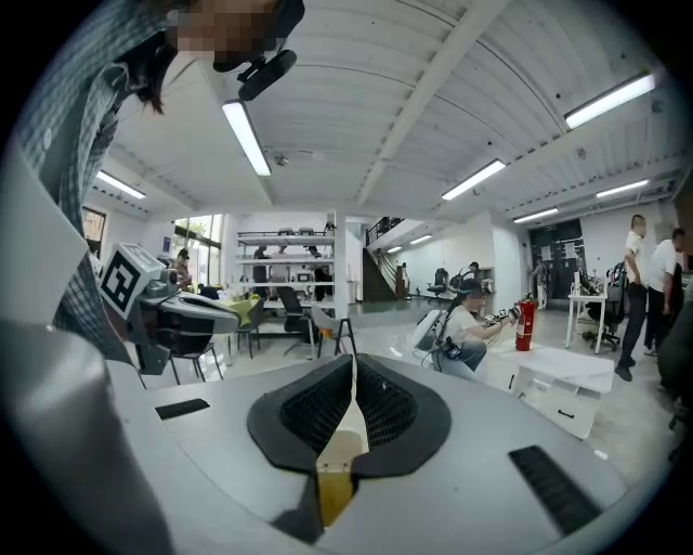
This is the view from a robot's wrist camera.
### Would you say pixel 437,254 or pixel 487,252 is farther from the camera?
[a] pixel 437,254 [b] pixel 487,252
a

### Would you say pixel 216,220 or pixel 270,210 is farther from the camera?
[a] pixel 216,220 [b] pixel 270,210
a

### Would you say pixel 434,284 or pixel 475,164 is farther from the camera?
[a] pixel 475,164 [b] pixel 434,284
b

